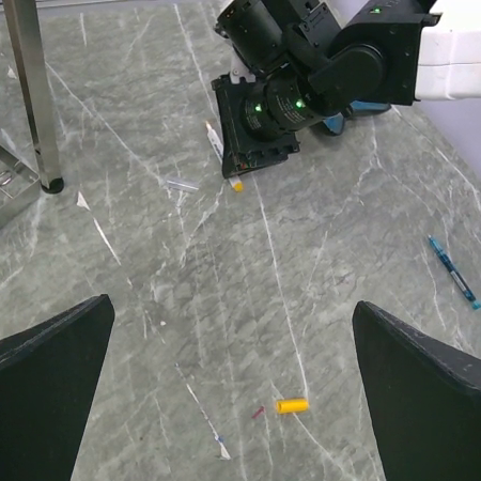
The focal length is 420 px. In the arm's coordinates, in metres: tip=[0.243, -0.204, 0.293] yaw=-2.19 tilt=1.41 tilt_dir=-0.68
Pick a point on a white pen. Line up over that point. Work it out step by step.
White pen: pixel (213, 138)
Where the gripper would land: (143, 421)
Offset right in the image ~ 0.042 m
Offset up in the image ~ 0.354 m
Image right, in the arm's axes = (cos(yaw), sin(yaw)) = (cos(-2.19), sin(-2.19)) = (-0.580, -0.814)
Image up, in the arm's axes = (-sin(yaw), cos(yaw)) = (0.814, -0.580)
Move = offset right * image right + offset up * image up = 0.042 * (-0.580, -0.814) + 0.354 * (0.814, -0.580) = (0.264, -0.240) m
Target = tip + move = (0.243, -0.204) + (0.264, -0.240) = (0.507, -0.444) m
Length of the move = sqrt(0.264**2 + (-0.240)**2) = 0.357 m
Lined up before moving (within 0.02 m)? 0.357 >= 0.02, so no
